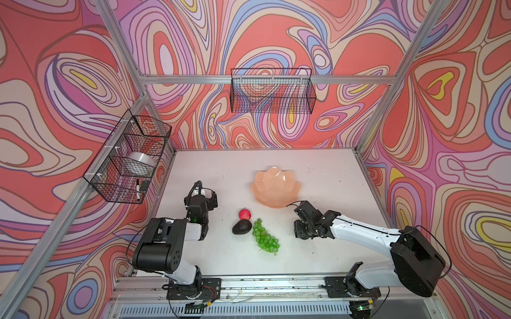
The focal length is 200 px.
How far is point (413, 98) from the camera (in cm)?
84.1
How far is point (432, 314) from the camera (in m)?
0.71
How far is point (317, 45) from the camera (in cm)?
84.5
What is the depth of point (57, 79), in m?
0.55
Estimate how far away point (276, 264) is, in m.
0.82
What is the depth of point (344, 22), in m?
0.78
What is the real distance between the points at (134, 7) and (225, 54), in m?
0.35
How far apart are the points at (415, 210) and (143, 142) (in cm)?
117.4
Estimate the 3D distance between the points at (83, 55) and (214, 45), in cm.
46.1
